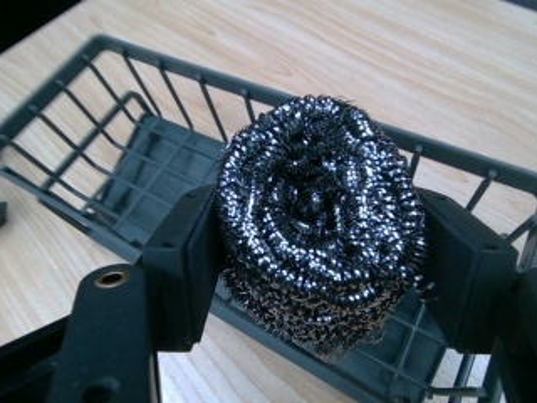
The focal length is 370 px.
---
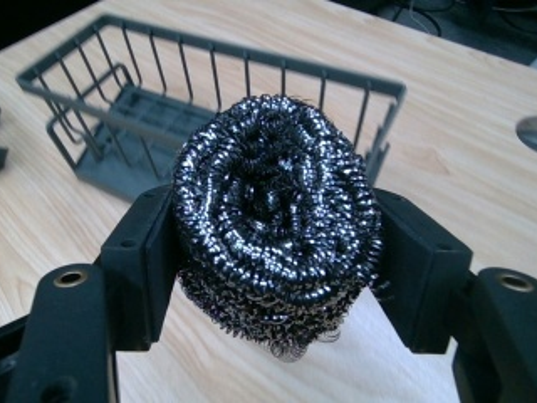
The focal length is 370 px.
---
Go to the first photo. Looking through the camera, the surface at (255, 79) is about 31.4 centimeters away.
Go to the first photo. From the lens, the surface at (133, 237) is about 23.6 centimeters away.
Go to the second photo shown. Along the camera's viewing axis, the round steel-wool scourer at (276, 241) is 8.2 centimeters out.
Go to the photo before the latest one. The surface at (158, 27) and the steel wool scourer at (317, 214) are 35.9 centimeters apart.
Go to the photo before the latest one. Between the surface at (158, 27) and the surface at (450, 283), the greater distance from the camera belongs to the surface at (158, 27).
